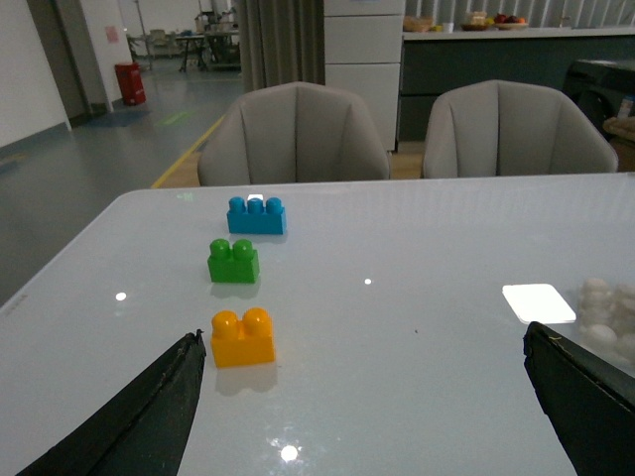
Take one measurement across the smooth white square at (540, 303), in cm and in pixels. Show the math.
Physical span: about 7.0 cm
Endpoints: (509, 303), (568, 303)
Span in pixels = 568 - 509 = 59 px
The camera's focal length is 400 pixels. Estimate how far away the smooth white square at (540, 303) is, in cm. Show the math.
Depth = focal length * physical span / span in pixels = 400 * 7.0 / 59 = 47.5 cm
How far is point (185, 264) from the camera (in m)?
0.605
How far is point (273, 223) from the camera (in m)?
0.663
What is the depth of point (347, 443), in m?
0.344
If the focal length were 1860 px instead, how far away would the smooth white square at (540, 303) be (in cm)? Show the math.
Depth = focal length * physical span / span in pixels = 1860 * 7.0 / 59 = 220.7 cm
